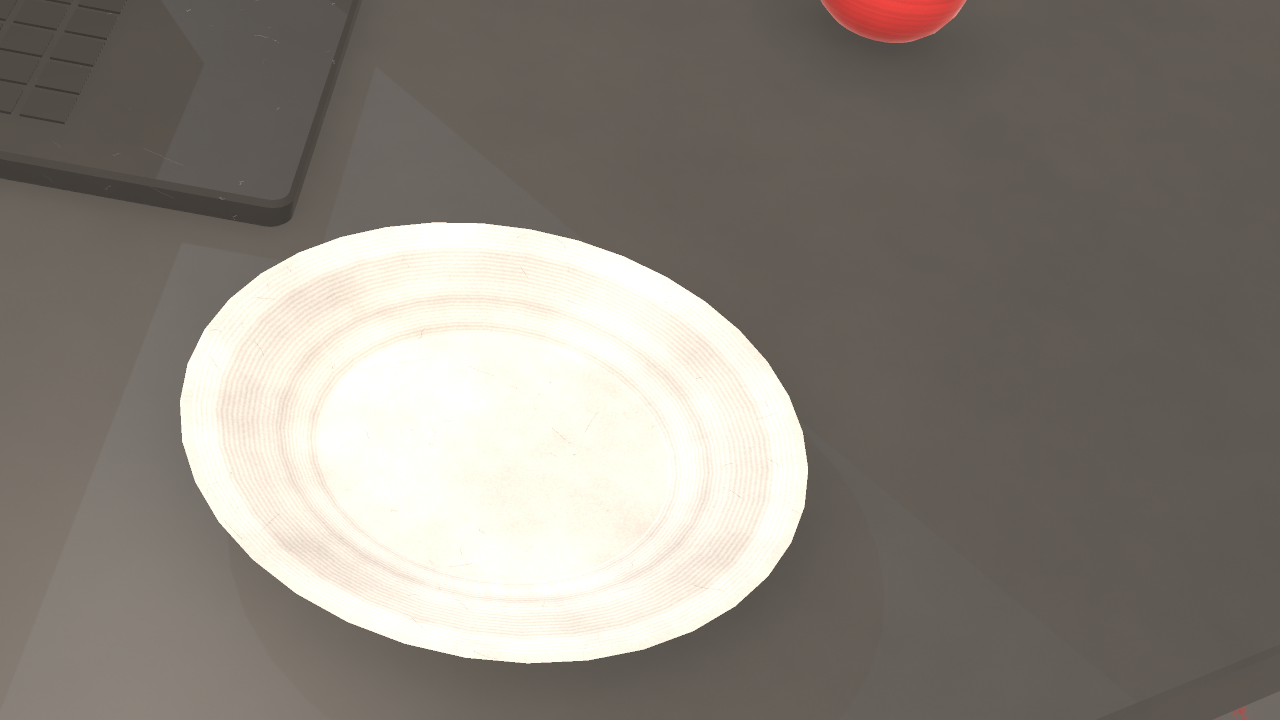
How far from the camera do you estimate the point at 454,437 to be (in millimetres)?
621

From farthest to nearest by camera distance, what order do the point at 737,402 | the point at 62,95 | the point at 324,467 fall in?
the point at 62,95, the point at 737,402, the point at 324,467

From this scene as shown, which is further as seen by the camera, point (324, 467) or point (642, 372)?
point (642, 372)

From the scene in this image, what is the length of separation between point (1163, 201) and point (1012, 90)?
8.8cm

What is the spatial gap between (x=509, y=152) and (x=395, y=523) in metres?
0.208

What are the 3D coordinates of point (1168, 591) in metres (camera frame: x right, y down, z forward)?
(0.172, 0.075, 0.635)

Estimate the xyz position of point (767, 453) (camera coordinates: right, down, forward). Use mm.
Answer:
(41, 30, 626)

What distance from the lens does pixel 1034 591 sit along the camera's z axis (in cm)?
62.3

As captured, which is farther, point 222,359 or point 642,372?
point 642,372

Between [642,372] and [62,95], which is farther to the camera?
[62,95]

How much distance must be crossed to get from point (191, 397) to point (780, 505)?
184 millimetres

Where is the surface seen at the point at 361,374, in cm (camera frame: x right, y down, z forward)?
(-9.1, 0.5, 63.5)

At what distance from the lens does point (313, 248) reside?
65.6cm

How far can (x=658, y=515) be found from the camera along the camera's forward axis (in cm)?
61.1

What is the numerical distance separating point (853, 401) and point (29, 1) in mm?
348

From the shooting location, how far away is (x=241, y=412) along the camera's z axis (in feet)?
1.965

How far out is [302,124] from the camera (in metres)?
0.718

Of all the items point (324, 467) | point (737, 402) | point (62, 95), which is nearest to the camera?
point (324, 467)

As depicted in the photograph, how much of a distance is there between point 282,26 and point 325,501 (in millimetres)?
252

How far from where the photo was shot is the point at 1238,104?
882mm

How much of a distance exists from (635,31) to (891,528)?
0.292 meters

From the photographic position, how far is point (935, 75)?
852 mm

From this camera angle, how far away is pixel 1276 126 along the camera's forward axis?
87.4cm
